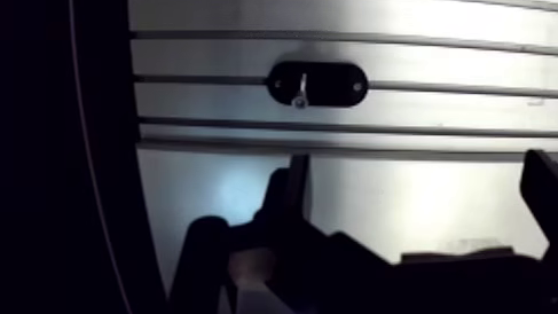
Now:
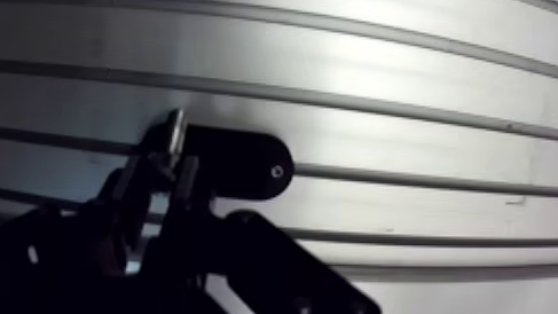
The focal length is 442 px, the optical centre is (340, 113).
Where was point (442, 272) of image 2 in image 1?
on the gripper
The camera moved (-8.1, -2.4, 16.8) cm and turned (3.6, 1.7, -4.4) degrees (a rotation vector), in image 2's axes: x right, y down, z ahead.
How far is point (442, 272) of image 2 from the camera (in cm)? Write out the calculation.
Match in image 1: it moves with the camera, so can't triangulate
Depth by eye ~ 9.2 cm
